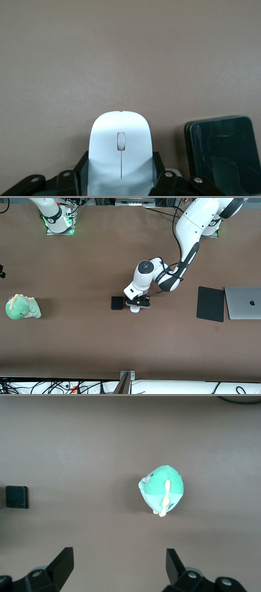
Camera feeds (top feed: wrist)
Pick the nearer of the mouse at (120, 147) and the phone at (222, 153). The mouse
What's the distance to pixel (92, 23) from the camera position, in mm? Approximately 182 millimeters
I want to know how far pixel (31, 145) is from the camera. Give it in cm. Approximately 16.2 centimeters
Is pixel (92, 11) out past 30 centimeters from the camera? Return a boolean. False
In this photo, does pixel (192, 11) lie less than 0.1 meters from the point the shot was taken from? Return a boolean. False
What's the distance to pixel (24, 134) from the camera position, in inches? Approximately 6.4 inches
